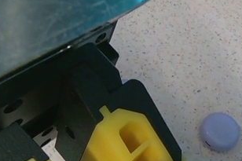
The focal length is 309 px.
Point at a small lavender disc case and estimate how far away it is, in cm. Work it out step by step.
Position in the image: (219, 131)
Endpoints: (205, 117), (234, 147)
Apparent size = sqrt((234 - 205)^2 + (147 - 117)^2) = 42 px
Actual size: about 5.0 cm
Distance from the camera = focal length * actual size / apparent size = 309 * 5.0 / 42 = 36.8 cm
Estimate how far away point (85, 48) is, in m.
0.11
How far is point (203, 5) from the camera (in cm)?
51.0
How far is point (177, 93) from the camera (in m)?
0.41
